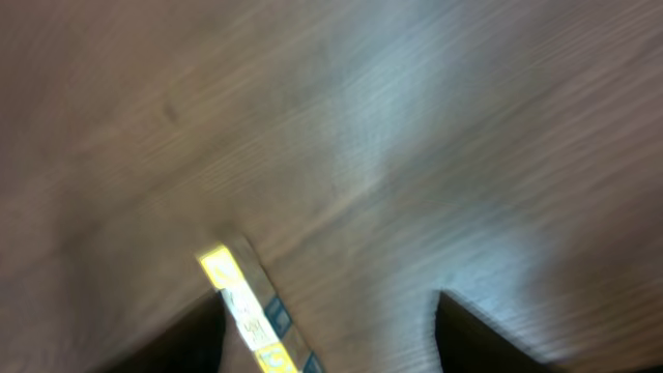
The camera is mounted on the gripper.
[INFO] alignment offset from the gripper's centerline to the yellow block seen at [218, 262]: Left 0.09 m, down 0.10 m
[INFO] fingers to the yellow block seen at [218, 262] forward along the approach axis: 0.15 m
